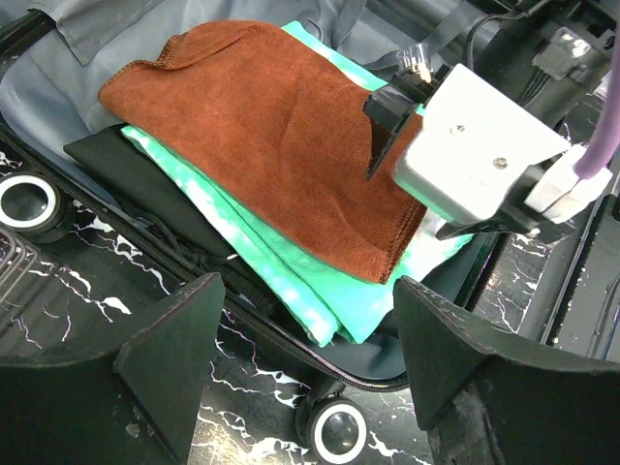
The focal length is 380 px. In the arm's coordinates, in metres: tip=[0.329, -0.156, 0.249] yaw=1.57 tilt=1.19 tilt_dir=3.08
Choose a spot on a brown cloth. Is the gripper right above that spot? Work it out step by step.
Brown cloth: pixel (235, 94)
Where the gripper would land: (274, 322)
Error right in the image: about -0.044 m
Error up in the image: about 0.195 m
Image right, in the arm's axes = (cos(yaw), sin(yaw)) = (cos(1.57), sin(1.57)) = (0.001, 1.000)
Image up, in the arm's axes = (-sin(yaw), cos(yaw)) = (-1.000, 0.001)
Move = error right * image right + error up * image up = -0.044 * (0.001, 1.000) + 0.195 * (-1.000, 0.001) = (-0.195, -0.044) m
Goal = tip + move = (0.329, -0.156) + (-0.195, -0.044) = (0.134, -0.200) m
Distance to move = sqrt((-0.195)^2 + (-0.044)^2) = 0.200 m
Lined up (within 0.02 m)? 0.200 >= 0.02, so no
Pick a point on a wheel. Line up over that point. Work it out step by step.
Wheel: pixel (336, 426)
Where the gripper would land: (274, 322)
Error right in the image: about 0.058 m
Error up in the image: about -0.082 m
Image right, in the arm's axes = (cos(yaw), sin(yaw)) = (cos(1.57), sin(1.57)) = (0.001, 1.000)
Image up, in the arm's axes = (-sin(yaw), cos(yaw)) = (-1.000, 0.001)
Move = error right * image right + error up * image up = 0.058 * (0.001, 1.000) + (-0.082) * (-1.000, 0.001) = (0.082, 0.058) m
Goal = tip + move = (0.329, -0.156) + (0.082, 0.058) = (0.411, -0.098) m
Distance to move = sqrt(0.082^2 + 0.058^2) = 0.100 m
Lined up before the move (within 0.02 m)? 0.100 >= 0.02, so no
